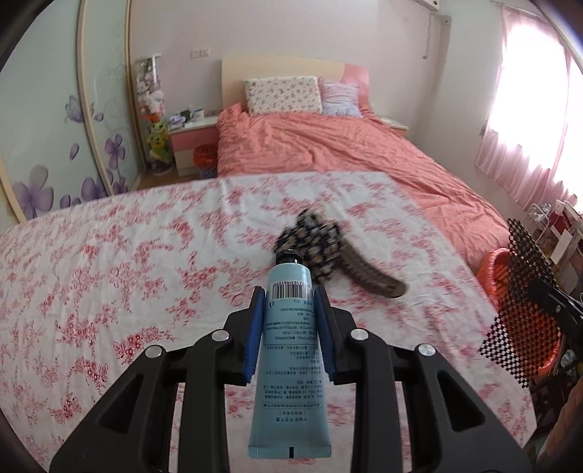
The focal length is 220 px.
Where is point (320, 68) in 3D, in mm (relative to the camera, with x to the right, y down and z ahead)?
(291, -1630, 1708)

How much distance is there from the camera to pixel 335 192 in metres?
0.37

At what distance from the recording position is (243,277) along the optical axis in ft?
0.77

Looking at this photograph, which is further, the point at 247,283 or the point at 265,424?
the point at 247,283

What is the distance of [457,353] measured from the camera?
169 mm

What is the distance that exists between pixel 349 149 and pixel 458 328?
1.26 meters

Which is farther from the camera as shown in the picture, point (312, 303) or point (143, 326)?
point (143, 326)

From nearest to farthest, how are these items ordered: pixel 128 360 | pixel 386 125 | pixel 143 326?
1. pixel 128 360
2. pixel 143 326
3. pixel 386 125

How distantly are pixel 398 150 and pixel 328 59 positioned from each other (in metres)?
1.29

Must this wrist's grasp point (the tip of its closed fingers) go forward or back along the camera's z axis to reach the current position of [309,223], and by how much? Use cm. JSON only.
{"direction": "forward", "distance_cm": 9.2}

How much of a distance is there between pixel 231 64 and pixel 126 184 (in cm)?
137.9

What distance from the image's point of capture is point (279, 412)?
0.223ft

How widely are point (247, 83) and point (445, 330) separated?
6.732 ft

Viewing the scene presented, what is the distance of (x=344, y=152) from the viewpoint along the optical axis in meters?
1.20

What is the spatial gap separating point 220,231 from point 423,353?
26.7 cm

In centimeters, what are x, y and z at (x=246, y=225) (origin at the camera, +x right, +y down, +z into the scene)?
(-5.9, -1.6, 29.6)

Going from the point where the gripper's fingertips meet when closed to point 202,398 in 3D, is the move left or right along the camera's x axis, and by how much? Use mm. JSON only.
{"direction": "left", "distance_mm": 24}

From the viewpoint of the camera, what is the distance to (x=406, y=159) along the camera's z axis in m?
1.24

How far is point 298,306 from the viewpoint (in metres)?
0.10

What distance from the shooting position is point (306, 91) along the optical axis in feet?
5.58

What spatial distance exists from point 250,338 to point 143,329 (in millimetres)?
175

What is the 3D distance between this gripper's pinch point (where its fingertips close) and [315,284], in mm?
105

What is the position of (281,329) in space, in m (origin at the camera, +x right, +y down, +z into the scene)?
(-0.004, 0.042, 0.096)

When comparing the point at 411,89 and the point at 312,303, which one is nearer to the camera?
the point at 312,303

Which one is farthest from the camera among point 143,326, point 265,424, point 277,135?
point 277,135

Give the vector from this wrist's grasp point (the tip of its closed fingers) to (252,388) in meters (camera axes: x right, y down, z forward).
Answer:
(-0.031, 0.089, 0.023)

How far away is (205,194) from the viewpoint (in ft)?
1.14
